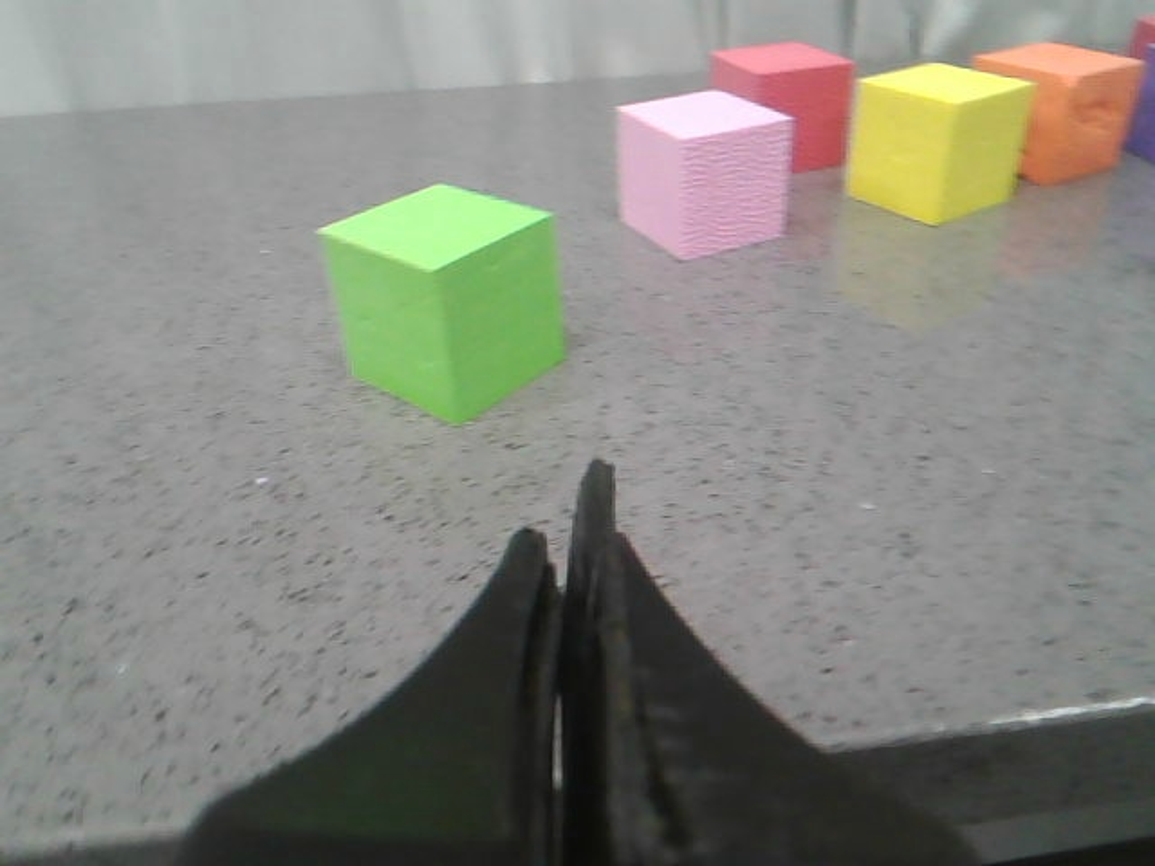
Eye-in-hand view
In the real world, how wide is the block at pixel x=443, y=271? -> Roughly 8.3 centimetres.
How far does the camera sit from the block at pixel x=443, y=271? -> Roughly 28.6 centimetres.
